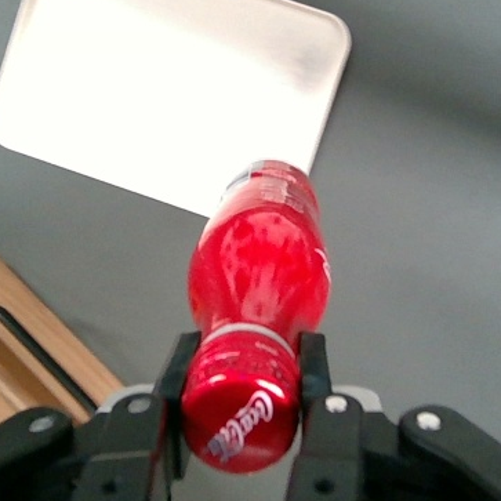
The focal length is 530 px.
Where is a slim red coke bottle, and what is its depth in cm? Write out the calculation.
Pixel: (260, 280)
Endpoints: (193, 313), (319, 319)
Size in pixels = √((319 - 193)² + (319 - 313)²) = 126 px
True size ≈ 3.8 cm
Depth = focal length · true size / size in pixels = 530 · 3.8 / 126 = 16.0 cm
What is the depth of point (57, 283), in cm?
63.9
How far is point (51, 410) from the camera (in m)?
0.108
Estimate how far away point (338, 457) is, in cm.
8.7
